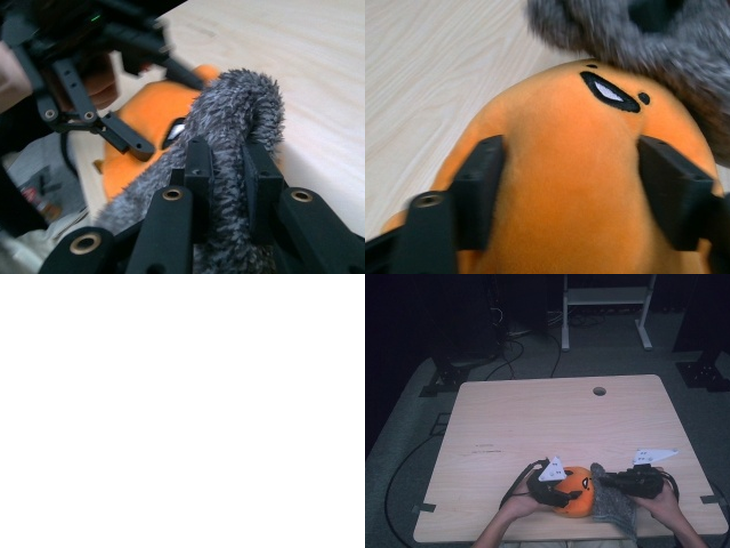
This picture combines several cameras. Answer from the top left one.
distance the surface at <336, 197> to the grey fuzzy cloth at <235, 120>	12.2 centimetres
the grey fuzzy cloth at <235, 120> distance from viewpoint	9.9 centimetres
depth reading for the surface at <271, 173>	7.2 centimetres
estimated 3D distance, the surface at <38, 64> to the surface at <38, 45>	1.2 centimetres
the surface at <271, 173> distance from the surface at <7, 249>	42.2 centimetres
